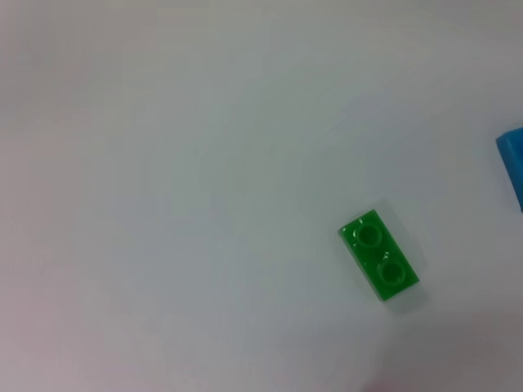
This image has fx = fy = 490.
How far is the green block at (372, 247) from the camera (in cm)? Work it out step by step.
Actual size: about 3.1 cm
Edges: (355, 219), (400, 291)
Apparent size = sqrt((400 - 355)^2 + (291 - 219)^2) = 85 px
Depth = focal length * actual size / apparent size = 490 * 3.1 / 85 = 17.9 cm
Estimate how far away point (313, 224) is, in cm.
19.8
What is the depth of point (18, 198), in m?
0.206
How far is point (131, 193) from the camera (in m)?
0.204
